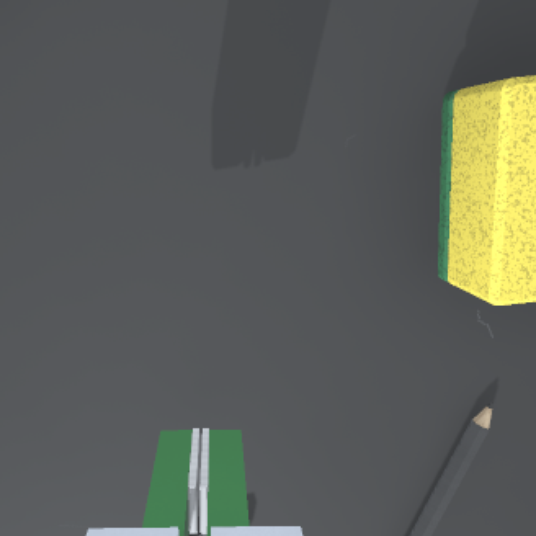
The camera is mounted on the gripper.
Looking at this frame, should the TCP go left to align with the pencil?
Answer:
No
80 mm forward along the gripper axis — would that still leave it short of the pencil?
Answer:
No
From the gripper's perspective, how far above or below its aim is the pencil?
Answer:
The gripper's vertical error to the pencil, expressed in its own frame, is 49 mm down.
